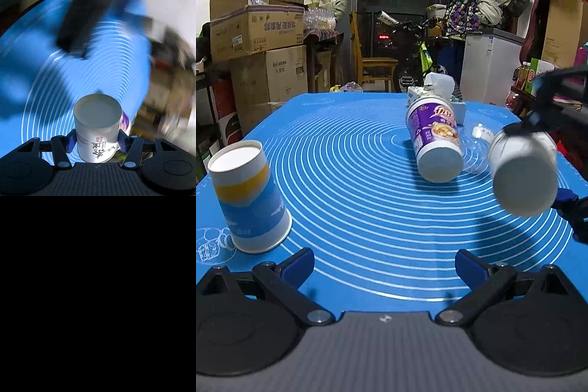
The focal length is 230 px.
the purple printed cup near (434, 142) depth value: 24.2 cm
direct distance the tissue box near (442, 90)–the purple printed cup near (434, 142): 23.9 cm
the mat near (355, 187) farther than the spot at pixel (398, 245) by: 6.0 cm
the spot at pixel (298, 153) camera distance: 31.0 cm
